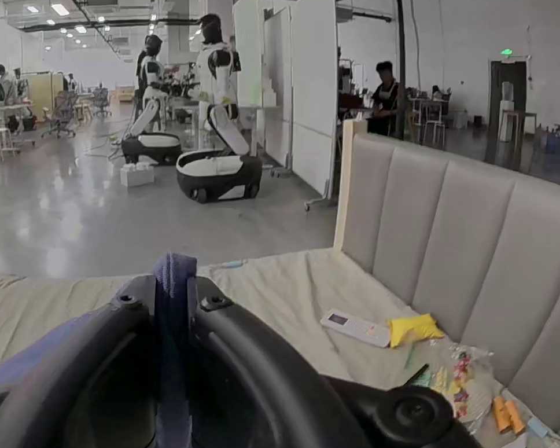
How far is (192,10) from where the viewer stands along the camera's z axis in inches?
238.74

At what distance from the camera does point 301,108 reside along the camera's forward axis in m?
3.008

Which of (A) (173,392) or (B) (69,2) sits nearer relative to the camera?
(A) (173,392)

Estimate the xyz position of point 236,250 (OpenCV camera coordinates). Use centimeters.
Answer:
(-25.7, 16.2, 201.7)

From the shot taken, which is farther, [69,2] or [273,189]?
[69,2]

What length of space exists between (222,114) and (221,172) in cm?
48.6

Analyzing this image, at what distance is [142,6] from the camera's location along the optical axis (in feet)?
19.232

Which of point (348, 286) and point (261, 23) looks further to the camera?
point (261, 23)

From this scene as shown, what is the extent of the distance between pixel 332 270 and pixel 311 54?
7.565 feet

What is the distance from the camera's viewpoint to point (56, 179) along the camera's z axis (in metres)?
2.934

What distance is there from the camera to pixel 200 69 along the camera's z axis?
2.413 meters

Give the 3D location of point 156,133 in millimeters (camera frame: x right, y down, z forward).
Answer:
(-1462, -1069, 3614)

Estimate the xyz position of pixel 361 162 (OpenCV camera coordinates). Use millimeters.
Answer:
(223, -153, 870)

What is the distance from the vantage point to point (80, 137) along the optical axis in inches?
197.50

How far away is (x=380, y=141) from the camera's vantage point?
0.817 m

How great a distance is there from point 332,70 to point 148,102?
2.172 metres

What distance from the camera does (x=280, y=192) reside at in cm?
303.7

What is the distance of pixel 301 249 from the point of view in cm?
208.3

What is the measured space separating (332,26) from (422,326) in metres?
2.213

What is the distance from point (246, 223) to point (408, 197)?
1752 millimetres

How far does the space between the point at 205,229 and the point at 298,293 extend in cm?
153.9

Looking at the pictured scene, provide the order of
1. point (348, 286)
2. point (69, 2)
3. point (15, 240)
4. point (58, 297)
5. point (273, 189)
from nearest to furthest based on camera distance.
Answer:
point (58, 297), point (348, 286), point (15, 240), point (273, 189), point (69, 2)

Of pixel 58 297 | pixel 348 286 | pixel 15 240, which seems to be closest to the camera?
pixel 58 297
